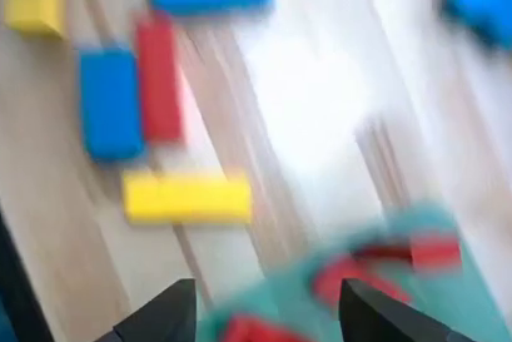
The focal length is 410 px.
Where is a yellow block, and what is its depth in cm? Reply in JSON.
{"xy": [164, 198], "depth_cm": 24.5}
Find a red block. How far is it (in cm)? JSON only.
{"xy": [162, 105], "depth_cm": 24.3}
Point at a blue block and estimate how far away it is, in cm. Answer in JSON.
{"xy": [109, 73], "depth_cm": 23.0}
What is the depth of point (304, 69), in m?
0.26
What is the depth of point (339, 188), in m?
0.27
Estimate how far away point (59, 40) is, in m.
0.25
